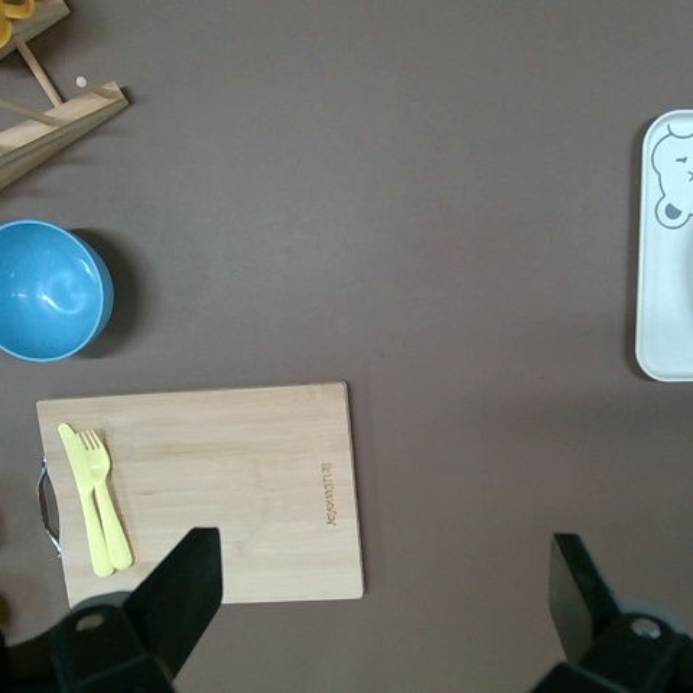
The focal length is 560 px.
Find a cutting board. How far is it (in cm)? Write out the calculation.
Position in the image: (251, 462)
Edge pixels: (58, 507), (355, 490)
Apparent size = √((355 - 58)² + (507 - 490)²) = 297 px
Actual size ≈ 32.5 cm
Distance = focal length · actual size / apparent size = 560 · 32.5 / 297 = 61.3 cm
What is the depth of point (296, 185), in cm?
56.3
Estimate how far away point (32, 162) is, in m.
0.560
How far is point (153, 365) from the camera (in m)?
0.590
